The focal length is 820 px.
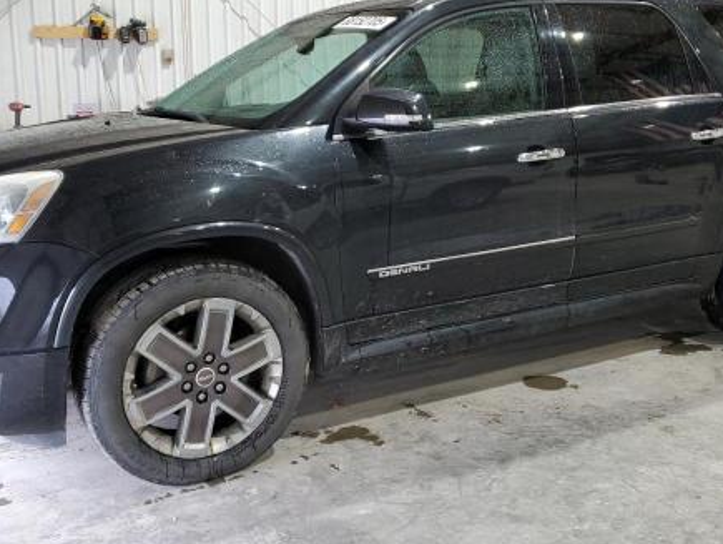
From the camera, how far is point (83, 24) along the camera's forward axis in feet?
23.2

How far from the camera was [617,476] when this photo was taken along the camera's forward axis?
8.88 feet

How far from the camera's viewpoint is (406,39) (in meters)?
2.85

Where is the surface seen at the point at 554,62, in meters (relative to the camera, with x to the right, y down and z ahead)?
(0.73, -0.80, 3.10)

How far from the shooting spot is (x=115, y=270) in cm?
248

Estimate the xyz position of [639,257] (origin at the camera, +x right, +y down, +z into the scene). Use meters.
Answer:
(1.14, -0.06, 3.37)

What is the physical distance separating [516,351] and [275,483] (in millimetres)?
1585

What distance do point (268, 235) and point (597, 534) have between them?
51.7 inches

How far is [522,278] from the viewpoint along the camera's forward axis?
310 centimetres

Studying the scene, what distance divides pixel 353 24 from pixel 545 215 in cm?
103

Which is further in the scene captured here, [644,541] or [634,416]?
[634,416]

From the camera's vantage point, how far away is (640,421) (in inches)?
123

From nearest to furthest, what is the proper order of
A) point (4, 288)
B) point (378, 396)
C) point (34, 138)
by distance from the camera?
point (4, 288), point (34, 138), point (378, 396)

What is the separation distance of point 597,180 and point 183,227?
5.28ft

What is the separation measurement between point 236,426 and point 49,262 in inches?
31.9

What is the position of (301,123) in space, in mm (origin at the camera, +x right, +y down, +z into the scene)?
(-195, -482, 2672)

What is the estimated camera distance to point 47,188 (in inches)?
93.2

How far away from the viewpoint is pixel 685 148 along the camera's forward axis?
335 centimetres

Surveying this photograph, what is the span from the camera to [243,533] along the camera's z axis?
2406mm

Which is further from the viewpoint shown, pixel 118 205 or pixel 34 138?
pixel 34 138

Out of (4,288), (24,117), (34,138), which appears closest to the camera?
(4,288)

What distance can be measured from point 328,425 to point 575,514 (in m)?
1.03

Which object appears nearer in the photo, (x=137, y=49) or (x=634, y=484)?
(x=634, y=484)
